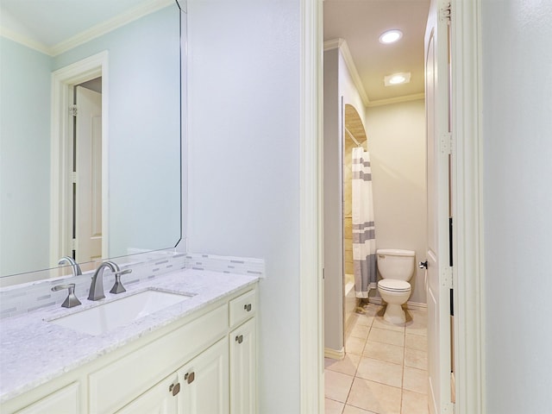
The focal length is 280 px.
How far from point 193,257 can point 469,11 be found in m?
1.77

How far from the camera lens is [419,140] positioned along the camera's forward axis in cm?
352

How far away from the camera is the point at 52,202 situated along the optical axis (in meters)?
1.12

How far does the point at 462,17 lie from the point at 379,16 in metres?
1.11

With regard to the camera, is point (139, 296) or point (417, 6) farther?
point (417, 6)

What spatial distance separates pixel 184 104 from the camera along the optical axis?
173cm

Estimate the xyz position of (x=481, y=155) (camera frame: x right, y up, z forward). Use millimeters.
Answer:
(827, 206, 1128)

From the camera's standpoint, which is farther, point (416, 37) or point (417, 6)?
point (416, 37)

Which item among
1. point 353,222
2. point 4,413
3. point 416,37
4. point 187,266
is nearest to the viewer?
point 4,413

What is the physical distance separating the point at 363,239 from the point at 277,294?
215 cm

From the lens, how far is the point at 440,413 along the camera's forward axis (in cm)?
127

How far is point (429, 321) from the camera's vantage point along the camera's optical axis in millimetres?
1670

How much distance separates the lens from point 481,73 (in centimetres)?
111

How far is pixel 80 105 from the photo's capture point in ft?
4.02

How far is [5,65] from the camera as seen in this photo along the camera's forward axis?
3.24 feet

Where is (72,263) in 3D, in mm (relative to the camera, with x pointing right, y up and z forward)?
(-845, -235, 1168)

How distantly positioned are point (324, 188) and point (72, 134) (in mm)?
1802

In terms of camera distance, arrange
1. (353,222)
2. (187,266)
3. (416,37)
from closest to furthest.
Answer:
(187,266), (416,37), (353,222)

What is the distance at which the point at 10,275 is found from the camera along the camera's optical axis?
39.2 inches

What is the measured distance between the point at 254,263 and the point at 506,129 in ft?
3.88

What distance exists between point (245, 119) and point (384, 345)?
2336mm

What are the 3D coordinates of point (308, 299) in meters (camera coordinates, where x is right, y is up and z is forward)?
(0.16, -0.45, 1.37)

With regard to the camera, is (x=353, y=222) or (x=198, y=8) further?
(x=353, y=222)
